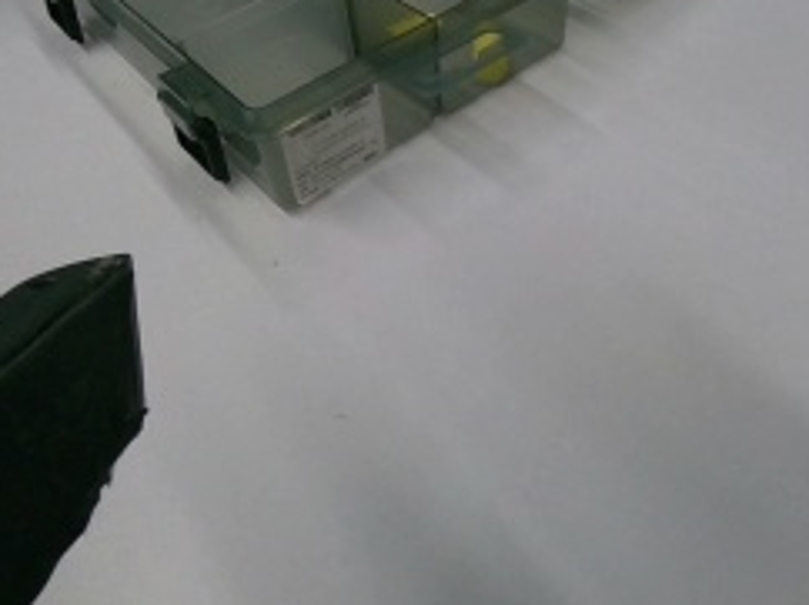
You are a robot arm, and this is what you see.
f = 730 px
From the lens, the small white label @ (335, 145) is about 22.1 cm away.
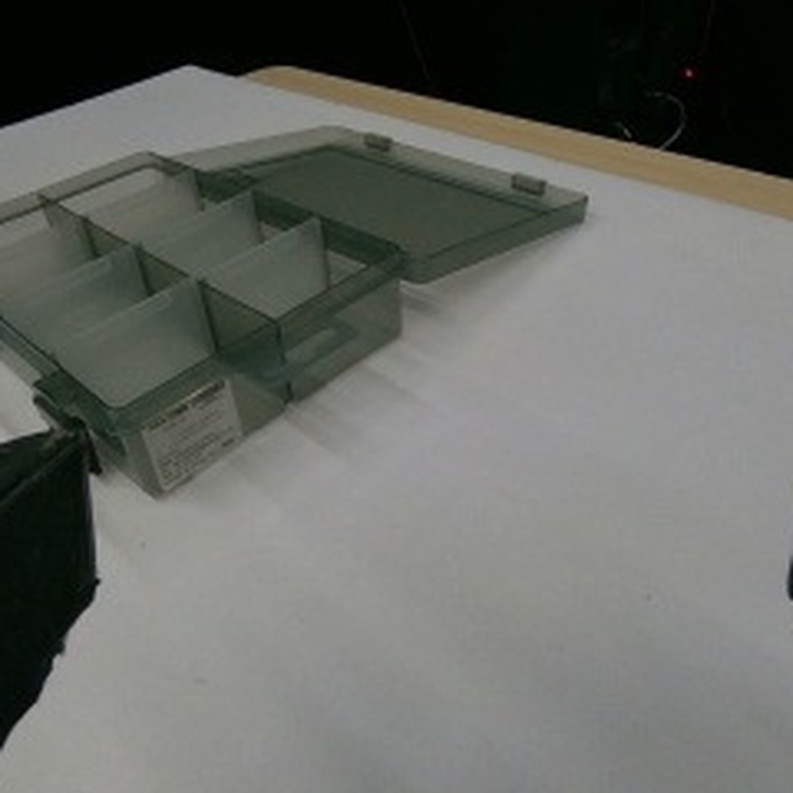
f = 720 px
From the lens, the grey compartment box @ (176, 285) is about 27.3 cm away.
